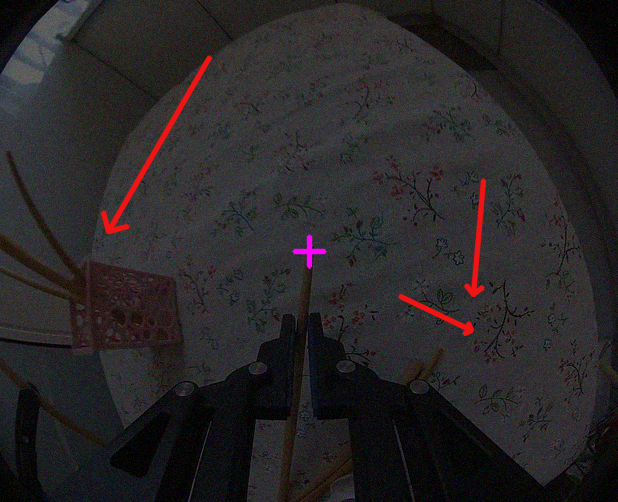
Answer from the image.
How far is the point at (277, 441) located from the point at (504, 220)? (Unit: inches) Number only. 9.7
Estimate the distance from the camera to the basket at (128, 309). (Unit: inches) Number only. 6.2
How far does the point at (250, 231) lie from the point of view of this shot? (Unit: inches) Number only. 7.8
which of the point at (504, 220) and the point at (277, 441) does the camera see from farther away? point at (277, 441)
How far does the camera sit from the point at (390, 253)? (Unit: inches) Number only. 6.0
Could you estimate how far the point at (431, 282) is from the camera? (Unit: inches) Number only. 5.4
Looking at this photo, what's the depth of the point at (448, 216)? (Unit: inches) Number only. 5.5
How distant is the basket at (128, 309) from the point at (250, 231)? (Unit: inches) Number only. 5.0
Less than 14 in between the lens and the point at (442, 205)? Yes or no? yes
